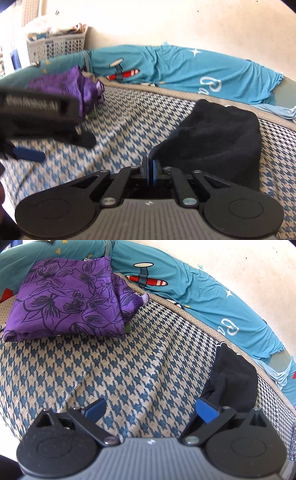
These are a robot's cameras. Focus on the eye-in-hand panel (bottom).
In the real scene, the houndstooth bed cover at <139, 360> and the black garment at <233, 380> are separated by 23.4 cm, point to point.
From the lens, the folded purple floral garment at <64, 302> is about 18.1 cm away.
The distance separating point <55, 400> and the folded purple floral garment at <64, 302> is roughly 15.7 cm.
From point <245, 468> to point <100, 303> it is 30.3 cm.
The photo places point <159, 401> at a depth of 22.4 cm.
